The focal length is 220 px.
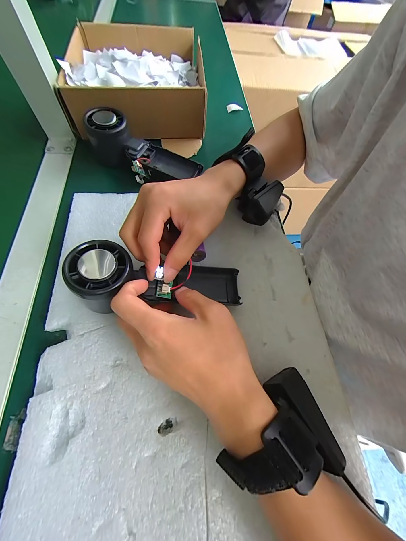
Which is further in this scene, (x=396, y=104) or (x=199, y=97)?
(x=199, y=97)

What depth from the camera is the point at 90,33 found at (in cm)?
38.1

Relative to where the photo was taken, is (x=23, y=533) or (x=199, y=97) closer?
(x=23, y=533)

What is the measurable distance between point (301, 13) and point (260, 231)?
5.525 ft

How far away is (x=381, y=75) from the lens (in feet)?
0.668

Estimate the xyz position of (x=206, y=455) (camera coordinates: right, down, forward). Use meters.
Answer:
(0.003, 0.153, 0.181)

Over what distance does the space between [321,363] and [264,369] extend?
0.191ft

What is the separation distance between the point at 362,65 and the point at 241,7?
121.4 centimetres

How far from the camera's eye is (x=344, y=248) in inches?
9.88

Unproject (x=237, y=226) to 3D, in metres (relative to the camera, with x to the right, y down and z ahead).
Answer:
(0.044, -0.058, 0.285)

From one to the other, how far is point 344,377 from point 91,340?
0.871ft

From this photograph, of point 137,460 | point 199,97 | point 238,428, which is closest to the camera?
point 238,428

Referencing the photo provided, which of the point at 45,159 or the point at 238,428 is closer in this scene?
the point at 238,428

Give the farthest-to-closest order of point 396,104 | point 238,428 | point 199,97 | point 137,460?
point 199,97, point 396,104, point 137,460, point 238,428

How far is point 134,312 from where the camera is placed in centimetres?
16.2

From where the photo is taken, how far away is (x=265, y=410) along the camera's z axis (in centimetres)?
14.4

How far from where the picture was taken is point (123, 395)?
19.6 cm

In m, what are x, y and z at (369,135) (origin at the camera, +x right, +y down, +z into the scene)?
(0.171, -0.138, 0.224)

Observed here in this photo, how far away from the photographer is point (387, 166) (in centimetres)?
19.7

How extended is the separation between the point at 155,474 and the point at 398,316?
0.232 metres

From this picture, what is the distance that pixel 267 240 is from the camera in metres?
0.278

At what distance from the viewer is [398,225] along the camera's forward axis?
18.4cm

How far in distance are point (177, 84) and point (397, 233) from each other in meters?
0.377
